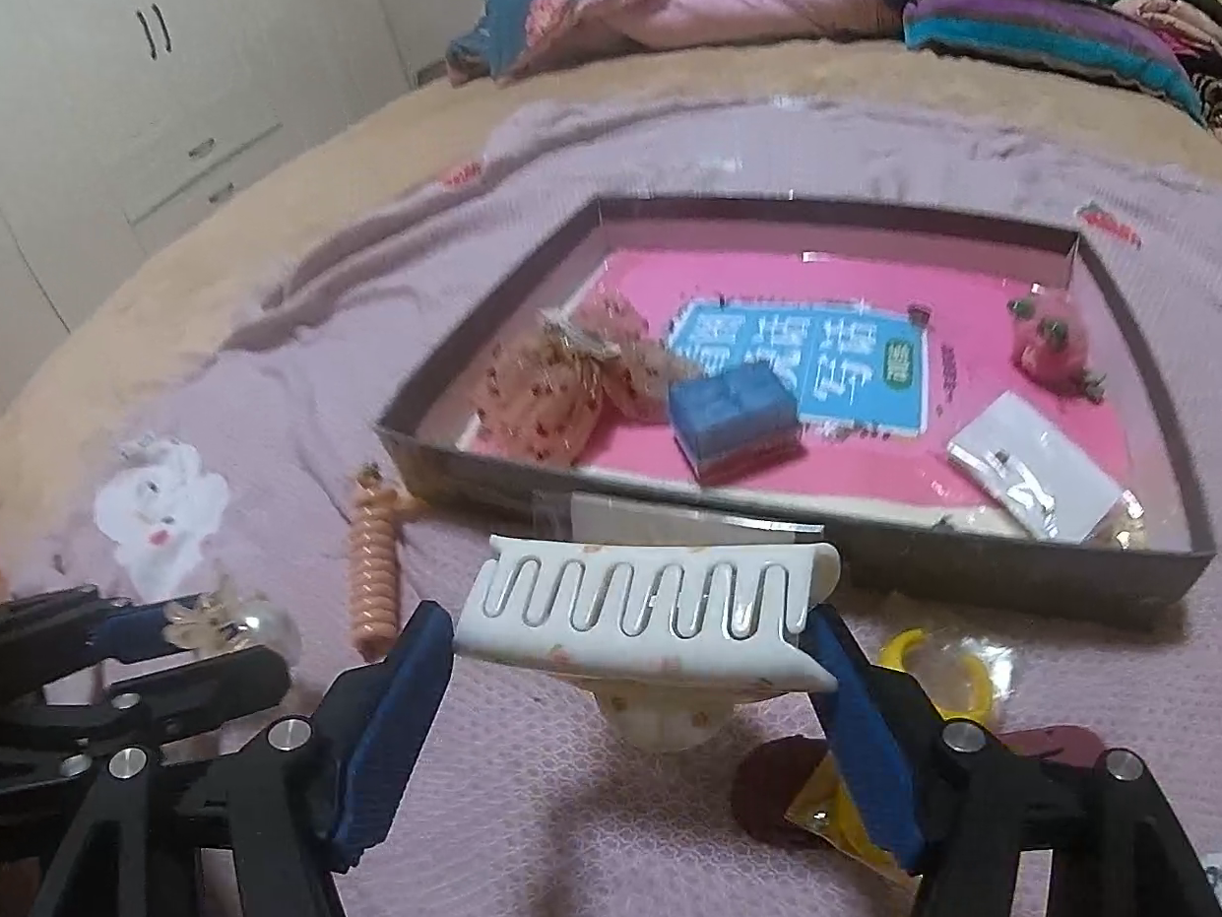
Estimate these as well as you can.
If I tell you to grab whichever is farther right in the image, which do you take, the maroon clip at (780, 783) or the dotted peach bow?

The maroon clip

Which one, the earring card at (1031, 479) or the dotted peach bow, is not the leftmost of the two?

The earring card

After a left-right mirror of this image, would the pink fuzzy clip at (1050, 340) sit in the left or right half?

Left

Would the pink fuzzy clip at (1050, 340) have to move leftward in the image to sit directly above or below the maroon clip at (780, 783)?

Yes

